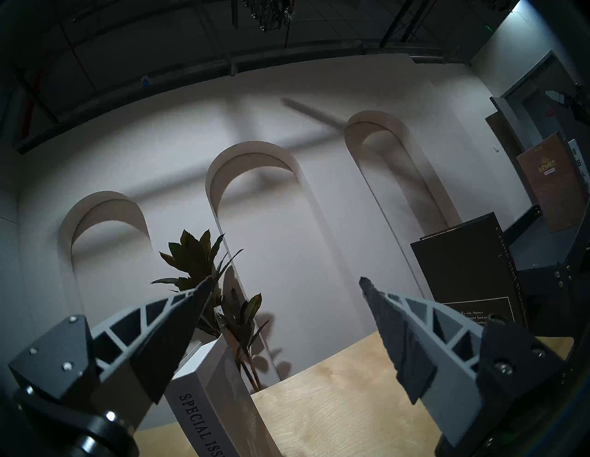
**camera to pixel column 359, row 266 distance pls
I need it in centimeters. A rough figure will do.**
172 cm

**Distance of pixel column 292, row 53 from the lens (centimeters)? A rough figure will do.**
219 cm

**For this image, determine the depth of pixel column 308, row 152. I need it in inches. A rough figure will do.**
75 in

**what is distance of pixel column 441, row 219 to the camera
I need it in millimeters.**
2155 mm

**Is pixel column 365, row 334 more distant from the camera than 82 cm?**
yes

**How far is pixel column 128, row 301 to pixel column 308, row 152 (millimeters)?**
1882 mm

